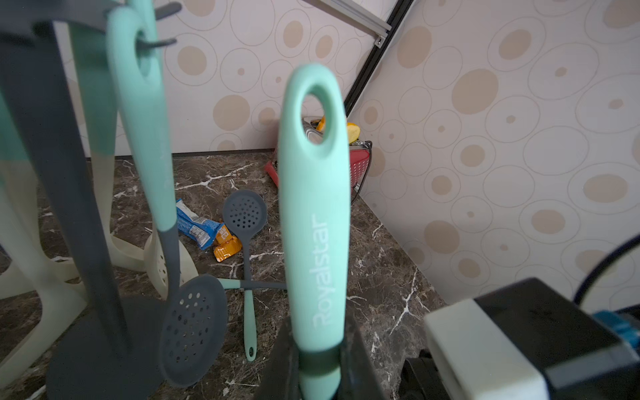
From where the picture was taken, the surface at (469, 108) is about 60.9 cm away.
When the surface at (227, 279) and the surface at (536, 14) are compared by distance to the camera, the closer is the surface at (227, 279).
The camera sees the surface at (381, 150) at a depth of 81.8 cm.
